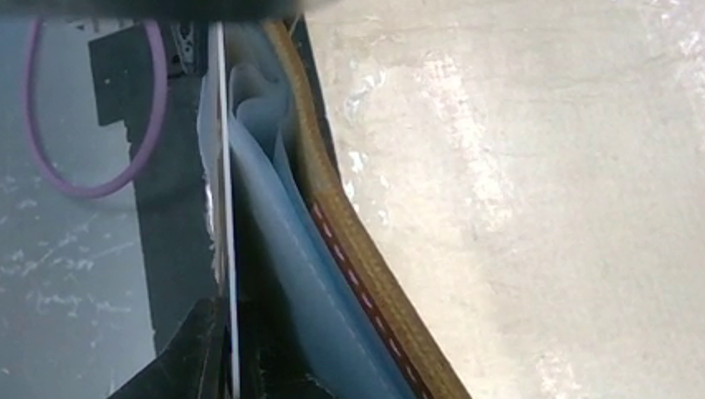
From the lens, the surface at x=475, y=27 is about 436 mm away.
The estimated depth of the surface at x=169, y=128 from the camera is 441 mm.
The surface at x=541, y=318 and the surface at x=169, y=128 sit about 241 mm from each other.
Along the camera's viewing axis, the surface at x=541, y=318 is 386 mm out.
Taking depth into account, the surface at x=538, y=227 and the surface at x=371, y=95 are 121 mm apart.
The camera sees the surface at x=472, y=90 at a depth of 426 mm.
